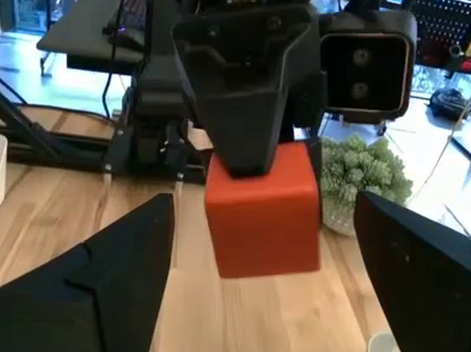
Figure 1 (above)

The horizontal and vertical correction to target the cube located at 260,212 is 0.3 cm left and 0.1 cm down.
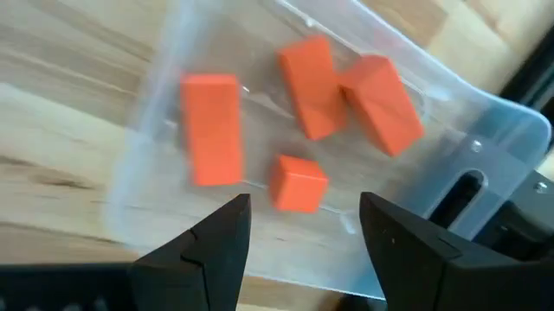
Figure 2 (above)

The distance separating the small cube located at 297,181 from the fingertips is 7.5 cm.
